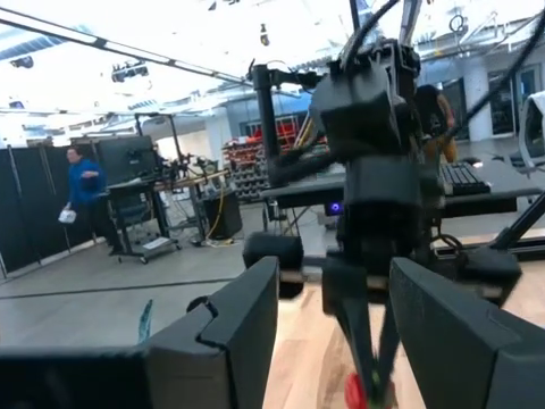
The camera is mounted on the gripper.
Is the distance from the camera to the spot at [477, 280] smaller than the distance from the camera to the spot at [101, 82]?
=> yes
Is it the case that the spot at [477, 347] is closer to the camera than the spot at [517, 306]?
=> yes
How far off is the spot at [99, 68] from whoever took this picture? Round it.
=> 503 centimeters
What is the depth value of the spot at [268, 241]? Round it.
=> 28 centimeters
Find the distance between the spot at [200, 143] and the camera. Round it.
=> 517 centimeters
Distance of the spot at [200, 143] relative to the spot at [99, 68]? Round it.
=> 162 centimeters
